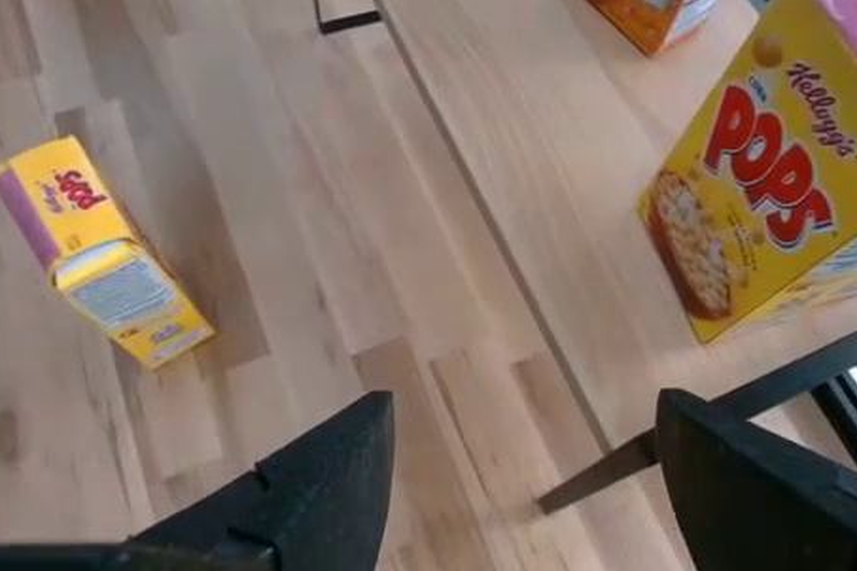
Prompt: To pick up the yellow cereal box at pixel [108, 276], how wide is it across in centimetres? Answer in a sentence.
Response: I'd estimate 4.0cm.

Prompt: Tell me how far into the scene the yellow cereal box at pixel [108, 276] sits, measured from the camera. Report lengths in centimetres. Tell me briefly.
Response: Estimated at 27.5cm.

Prompt: Estimate the physical length of the yellow cereal box at pixel [108, 276] from the picture. Report lengths in centimetres. Tell me briefly.
Response: Best guess, 13.3cm.

